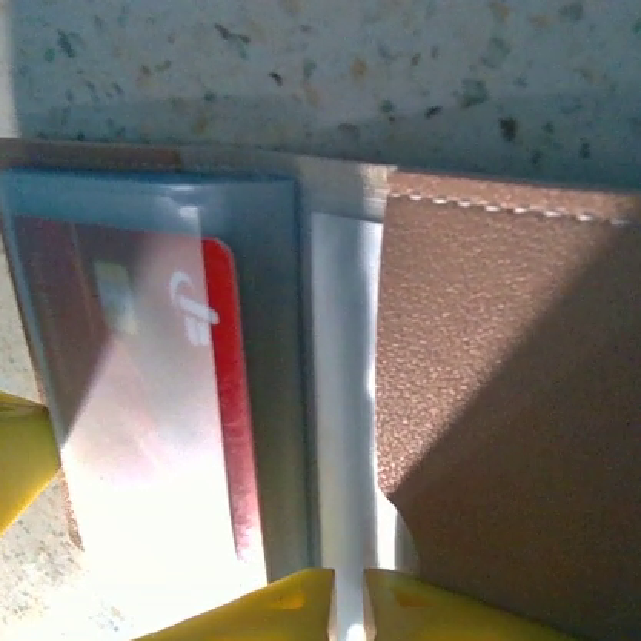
Judging by the wrist camera, the tool tip reaches alignment with the pocketed credit card by moving up.
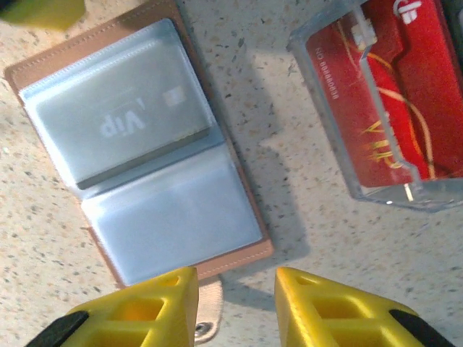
Judging by the wrist camera, the tool tip reaches alignment with the red credit card by moving up.
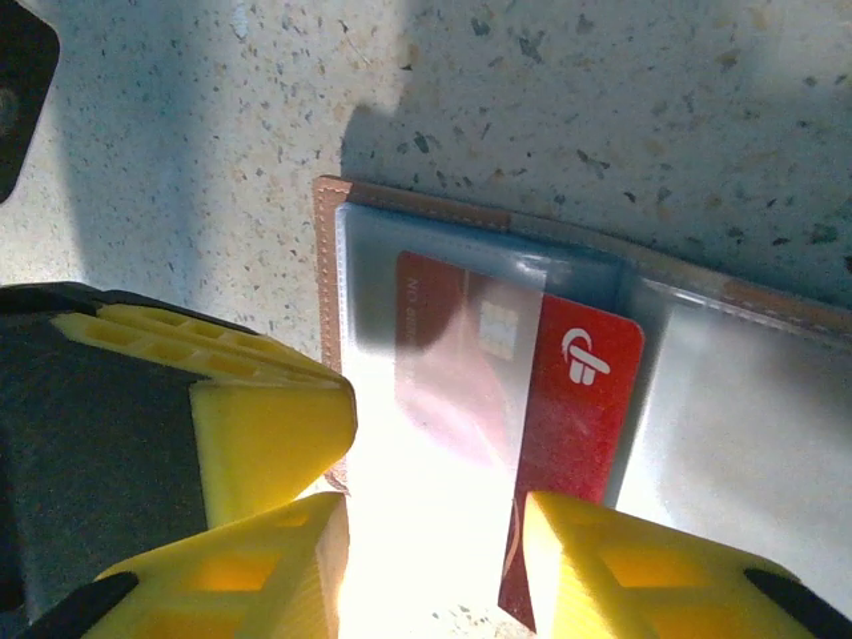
Judging by the wrist camera, the tool tip reaches alignment with the pocketed credit card at pixel (515,376) by moving up.
